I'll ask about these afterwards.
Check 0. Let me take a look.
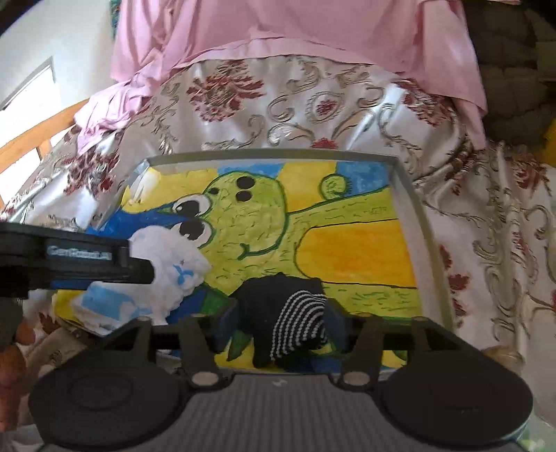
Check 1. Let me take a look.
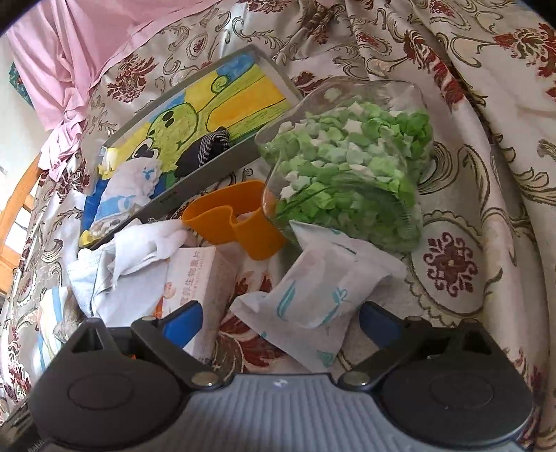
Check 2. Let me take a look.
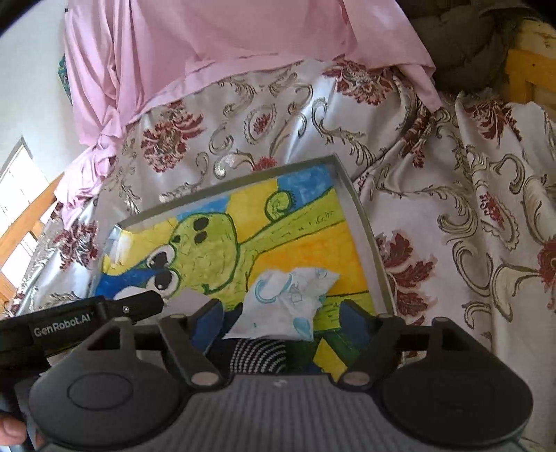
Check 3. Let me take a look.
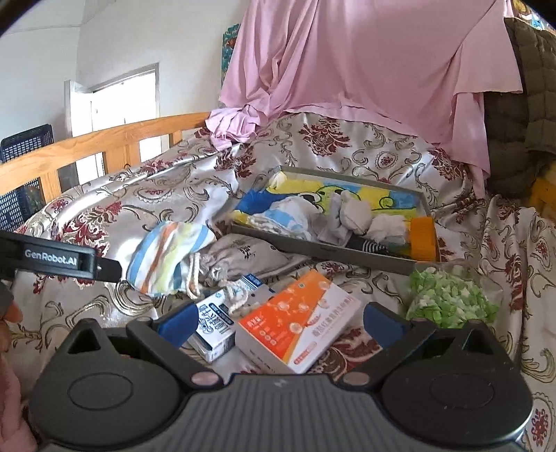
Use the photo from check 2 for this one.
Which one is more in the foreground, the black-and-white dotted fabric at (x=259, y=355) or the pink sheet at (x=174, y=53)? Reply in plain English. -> I'd say the black-and-white dotted fabric.
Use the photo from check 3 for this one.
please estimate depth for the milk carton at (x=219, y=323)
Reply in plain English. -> Depth: 24.6 cm.
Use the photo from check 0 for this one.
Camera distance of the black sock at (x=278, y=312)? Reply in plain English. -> It's 18.4 cm away.
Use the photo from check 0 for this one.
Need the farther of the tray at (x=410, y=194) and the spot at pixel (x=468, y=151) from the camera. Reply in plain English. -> That's the spot at pixel (x=468, y=151).
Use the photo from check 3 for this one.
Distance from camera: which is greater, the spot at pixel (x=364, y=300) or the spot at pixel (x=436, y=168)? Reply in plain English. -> The spot at pixel (x=436, y=168) is deeper.
